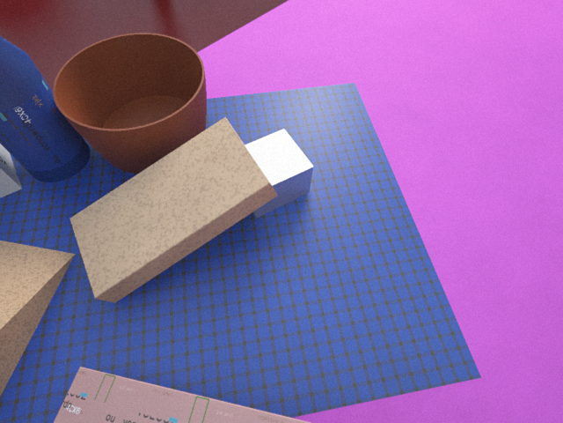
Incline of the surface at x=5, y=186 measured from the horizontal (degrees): 90
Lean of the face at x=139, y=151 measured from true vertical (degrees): 8
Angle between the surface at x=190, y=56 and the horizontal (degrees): 85
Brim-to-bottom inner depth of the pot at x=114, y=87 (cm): 5.7
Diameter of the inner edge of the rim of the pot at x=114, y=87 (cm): 10.7
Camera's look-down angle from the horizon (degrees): 59
